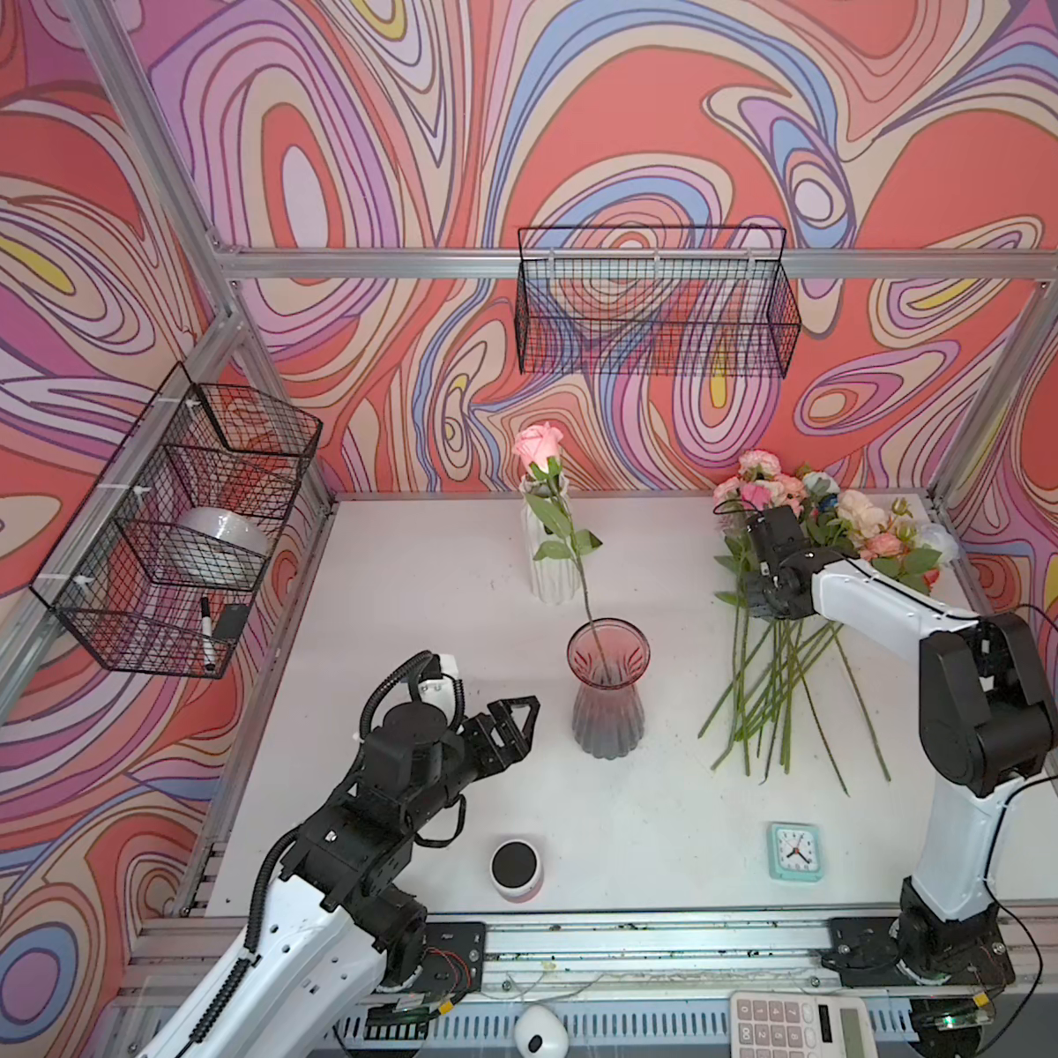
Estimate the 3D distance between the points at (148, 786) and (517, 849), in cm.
45.6
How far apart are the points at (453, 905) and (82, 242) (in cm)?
86.0
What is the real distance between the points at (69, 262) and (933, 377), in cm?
120.4
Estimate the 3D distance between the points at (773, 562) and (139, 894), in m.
0.86
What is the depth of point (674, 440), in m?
1.20
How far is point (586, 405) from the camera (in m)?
1.14
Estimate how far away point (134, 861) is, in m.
0.76
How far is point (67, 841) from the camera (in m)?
0.66
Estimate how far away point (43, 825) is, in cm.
63.5
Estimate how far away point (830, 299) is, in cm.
100.1
